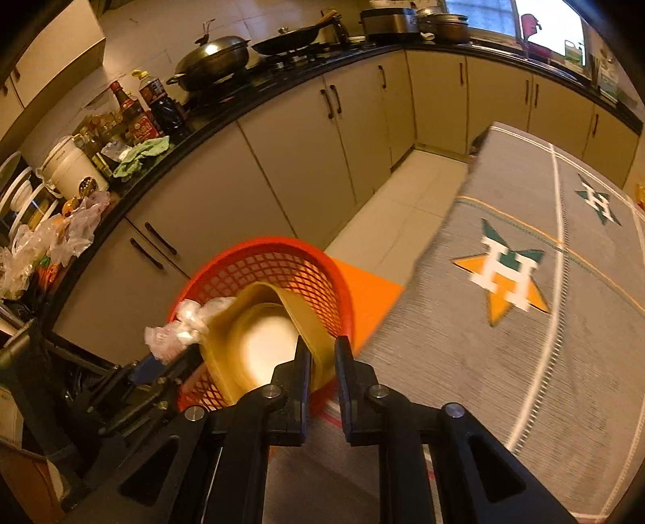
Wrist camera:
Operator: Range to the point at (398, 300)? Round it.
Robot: 19 cm
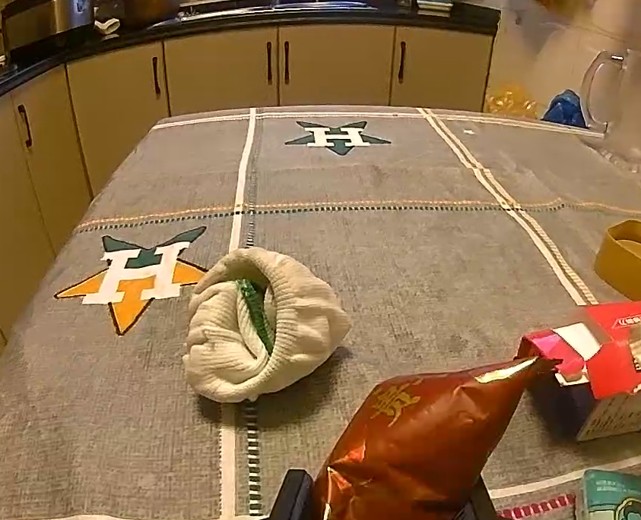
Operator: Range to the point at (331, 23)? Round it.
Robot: 136 cm
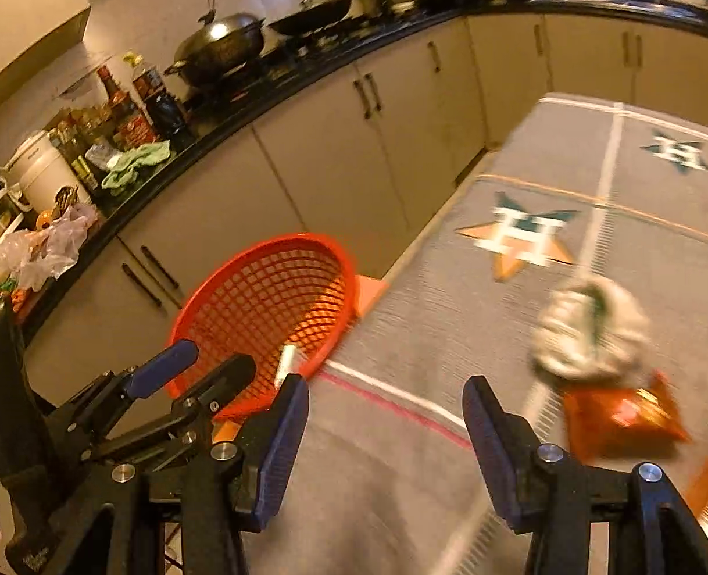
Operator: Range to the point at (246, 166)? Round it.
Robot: 78 cm
